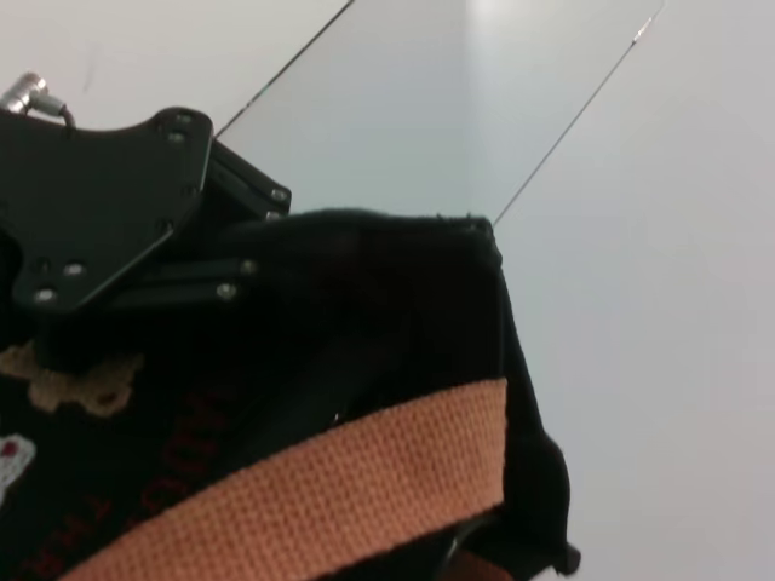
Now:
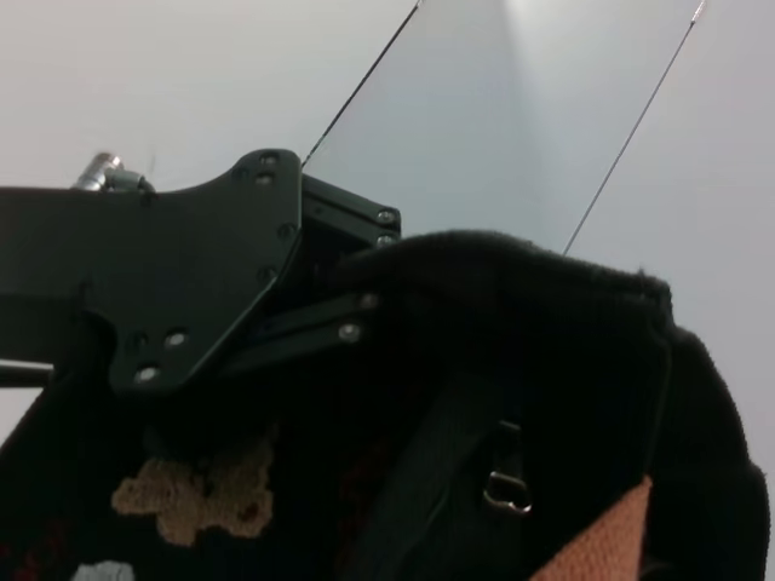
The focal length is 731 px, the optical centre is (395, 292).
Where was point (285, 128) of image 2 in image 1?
[221, 76]
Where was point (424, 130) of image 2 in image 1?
[360, 102]
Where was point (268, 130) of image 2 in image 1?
[203, 74]
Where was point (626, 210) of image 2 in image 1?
[535, 212]
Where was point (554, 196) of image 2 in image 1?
[471, 188]
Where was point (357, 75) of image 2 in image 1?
[302, 36]
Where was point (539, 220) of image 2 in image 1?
[454, 209]
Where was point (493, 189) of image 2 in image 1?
[417, 172]
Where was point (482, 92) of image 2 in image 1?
[421, 75]
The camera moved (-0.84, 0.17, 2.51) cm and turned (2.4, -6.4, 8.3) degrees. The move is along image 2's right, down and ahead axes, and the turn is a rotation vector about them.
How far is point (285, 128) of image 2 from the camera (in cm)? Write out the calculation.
In image 1: (221, 76)
Lens distortion: small
Corrected for the turn = (221, 76) rotated by (-2.4, 6.4, -8.3) degrees = (280, 134)
Disparity in y = 134 - 128 = 6 px, too small to triangulate
Depth by eye ≈ 89.1 cm
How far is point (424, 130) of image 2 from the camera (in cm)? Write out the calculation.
In image 1: (360, 102)
Lens distortion: small
Corrected for the turn = (360, 102) rotated by (-2.4, 6.4, -8.3) degrees = (417, 136)
Disparity in x = 417 - 424 = -7 px, too small to triangulate
Depth by eye ≈ 88.4 cm
